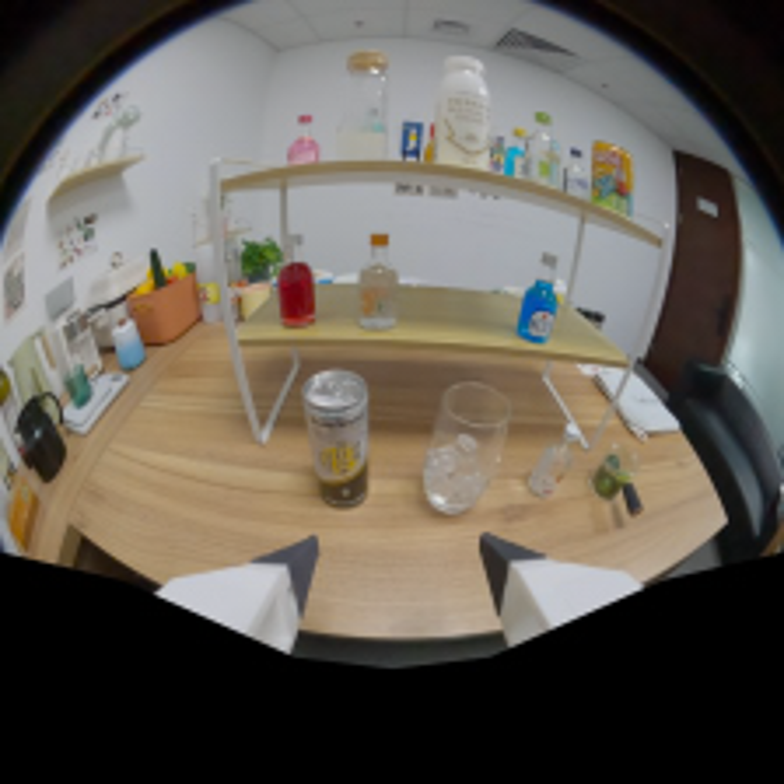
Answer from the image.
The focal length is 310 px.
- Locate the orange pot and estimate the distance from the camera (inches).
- [166, 309], 22.4 inches
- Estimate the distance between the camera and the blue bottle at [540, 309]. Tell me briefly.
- About 11.3 inches.
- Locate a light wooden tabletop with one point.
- [194, 491]
